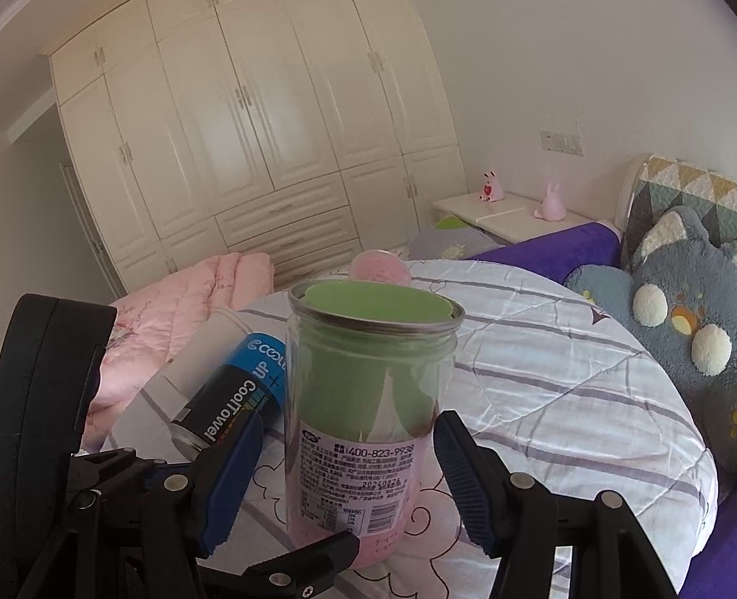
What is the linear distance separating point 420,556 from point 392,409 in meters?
0.104

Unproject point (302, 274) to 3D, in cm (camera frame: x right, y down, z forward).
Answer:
(-40.5, -15.8, 205.4)

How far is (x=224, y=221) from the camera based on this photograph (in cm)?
181.7

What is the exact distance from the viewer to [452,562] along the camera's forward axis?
12.6 centimetres

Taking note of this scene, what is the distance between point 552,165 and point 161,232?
2.108 meters

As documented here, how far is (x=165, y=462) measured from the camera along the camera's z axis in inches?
5.95

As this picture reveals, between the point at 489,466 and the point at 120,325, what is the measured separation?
4.616 ft

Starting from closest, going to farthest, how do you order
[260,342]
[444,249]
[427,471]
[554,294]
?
[427,471] → [260,342] → [554,294] → [444,249]

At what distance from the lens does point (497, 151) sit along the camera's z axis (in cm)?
155.0

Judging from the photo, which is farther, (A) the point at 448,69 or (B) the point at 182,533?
(A) the point at 448,69

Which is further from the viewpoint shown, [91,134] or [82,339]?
[91,134]

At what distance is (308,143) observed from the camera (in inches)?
69.20

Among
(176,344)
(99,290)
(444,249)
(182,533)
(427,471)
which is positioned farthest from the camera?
(99,290)

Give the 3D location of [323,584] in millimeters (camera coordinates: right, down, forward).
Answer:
(-14, 97, 84)

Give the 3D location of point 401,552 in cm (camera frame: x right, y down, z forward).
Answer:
(2.0, 13.1, 13.9)

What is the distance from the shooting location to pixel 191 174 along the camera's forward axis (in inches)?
65.50

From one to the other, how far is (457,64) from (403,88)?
362mm

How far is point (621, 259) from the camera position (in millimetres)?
698

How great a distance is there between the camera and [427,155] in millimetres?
1916

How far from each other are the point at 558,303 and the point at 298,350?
0.282 m

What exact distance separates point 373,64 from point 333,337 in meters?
2.073

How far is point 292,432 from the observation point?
11.3cm

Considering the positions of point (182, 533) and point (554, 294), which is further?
point (554, 294)
